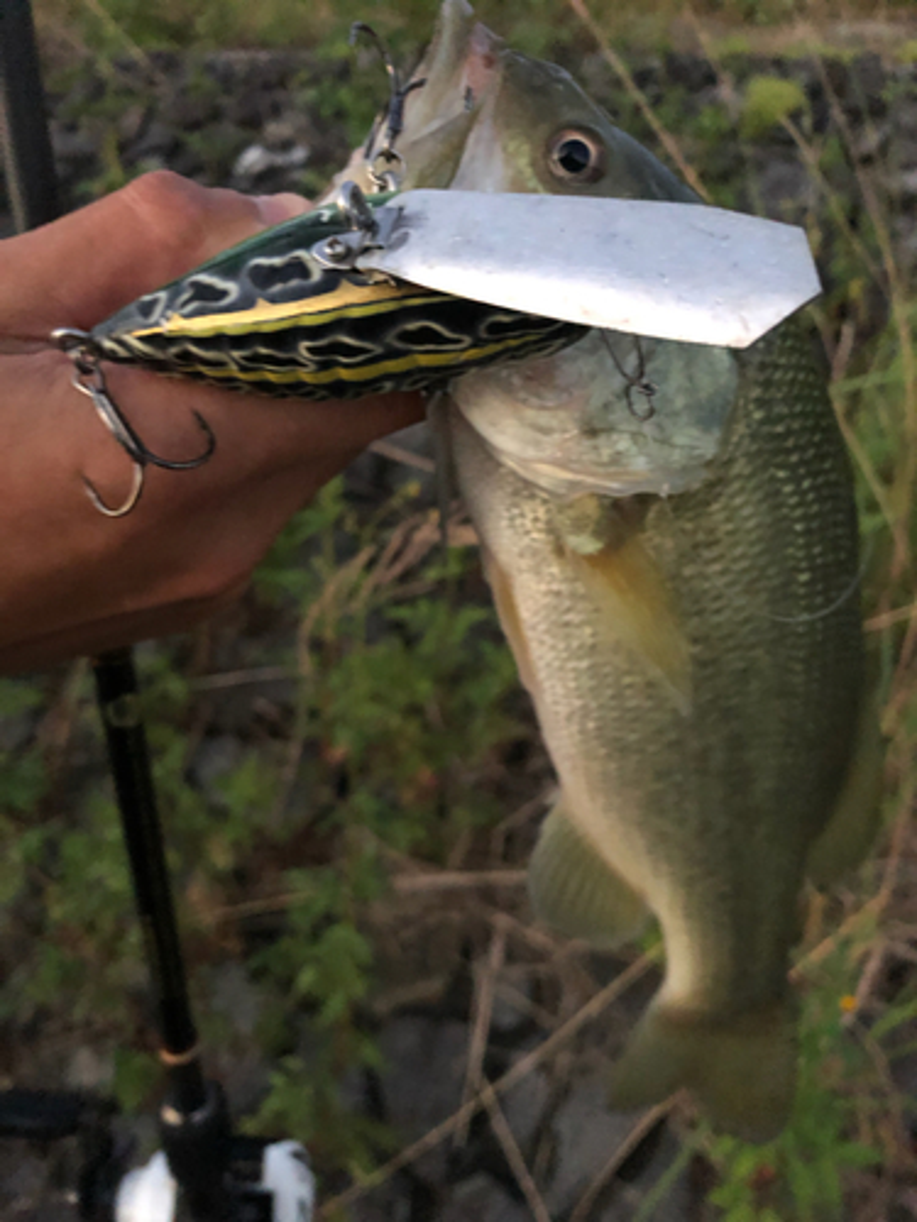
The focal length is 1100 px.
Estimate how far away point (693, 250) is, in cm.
17.3
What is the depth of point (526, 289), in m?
0.17
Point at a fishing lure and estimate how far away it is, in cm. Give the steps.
Position in the image: (443, 289)
Opposite edges: (62, 340), (803, 245)
Apparent span = sqrt((803 - 62)^2 + (340 - 245)^2) = 747 px
Physical span ≈ 12.5 cm
Depth = focal length * physical span / apparent span = 1100 * 12.5 / 747 = 18.4 cm
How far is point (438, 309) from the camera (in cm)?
18.6
